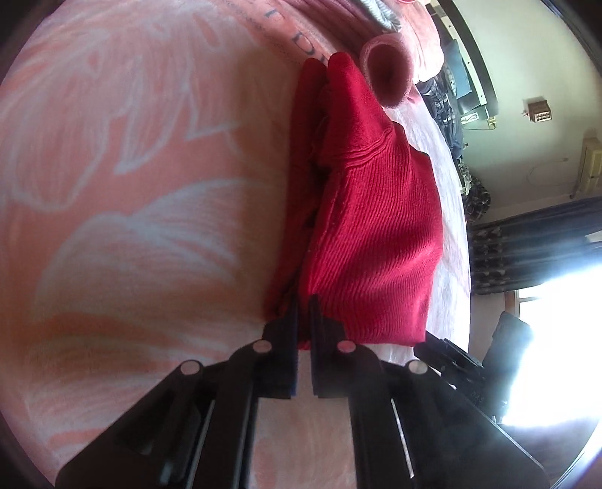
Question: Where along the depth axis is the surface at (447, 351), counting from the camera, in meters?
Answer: It's about 0.225 meters away.

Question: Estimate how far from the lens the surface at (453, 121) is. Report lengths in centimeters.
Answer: 99.1 centimeters, roughly.

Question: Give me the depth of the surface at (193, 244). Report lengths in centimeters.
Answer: 9.0 centimeters, roughly.

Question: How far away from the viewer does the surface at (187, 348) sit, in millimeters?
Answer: Approximately 81 millimeters.

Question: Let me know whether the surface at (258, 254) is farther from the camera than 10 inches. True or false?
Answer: False

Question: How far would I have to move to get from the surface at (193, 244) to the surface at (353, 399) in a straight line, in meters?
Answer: I'd say 0.083 meters.

